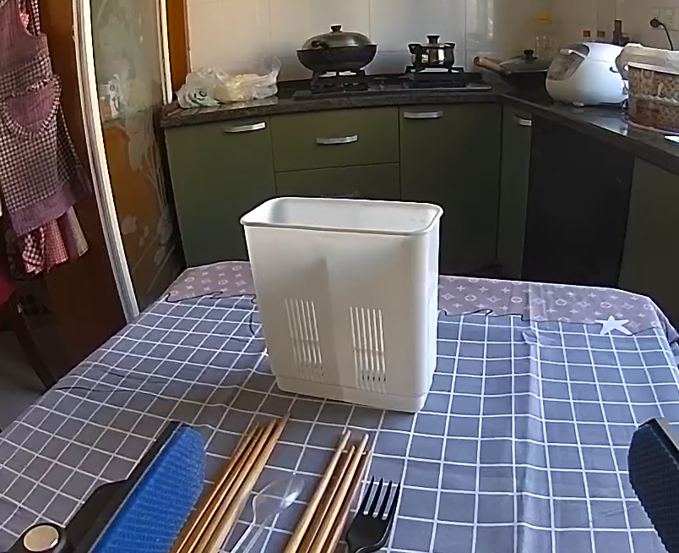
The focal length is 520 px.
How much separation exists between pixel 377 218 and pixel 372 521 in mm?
224

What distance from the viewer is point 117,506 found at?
0.080 metres

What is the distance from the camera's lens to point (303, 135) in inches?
72.91

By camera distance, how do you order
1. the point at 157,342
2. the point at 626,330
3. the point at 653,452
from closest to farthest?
the point at 653,452 < the point at 626,330 < the point at 157,342

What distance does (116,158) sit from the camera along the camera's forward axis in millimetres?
1418

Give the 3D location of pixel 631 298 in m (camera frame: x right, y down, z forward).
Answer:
(0.335, 0.025, 0.534)

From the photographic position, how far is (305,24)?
214.9 cm

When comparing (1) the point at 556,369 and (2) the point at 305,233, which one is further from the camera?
(1) the point at 556,369

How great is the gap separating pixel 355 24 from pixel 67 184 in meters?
1.479

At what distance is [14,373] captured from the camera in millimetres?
1743

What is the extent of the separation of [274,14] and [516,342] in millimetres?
2113

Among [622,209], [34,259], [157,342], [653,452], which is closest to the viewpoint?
[653,452]

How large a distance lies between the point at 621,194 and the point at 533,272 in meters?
0.659

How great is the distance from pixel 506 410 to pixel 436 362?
0.093 m

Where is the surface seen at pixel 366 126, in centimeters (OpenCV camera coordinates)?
(8.9, -54.7, 184.7)

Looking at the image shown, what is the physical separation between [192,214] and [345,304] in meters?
1.704

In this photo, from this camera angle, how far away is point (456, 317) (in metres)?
0.533

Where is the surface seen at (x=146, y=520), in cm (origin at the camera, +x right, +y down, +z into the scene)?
(-3.8, 4.5, 8.6)

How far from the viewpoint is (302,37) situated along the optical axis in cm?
217.4

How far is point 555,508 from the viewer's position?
30.0 cm

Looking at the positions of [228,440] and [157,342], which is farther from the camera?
[157,342]

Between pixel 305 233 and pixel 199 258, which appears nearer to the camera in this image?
pixel 305 233

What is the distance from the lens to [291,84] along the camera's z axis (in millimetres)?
2178
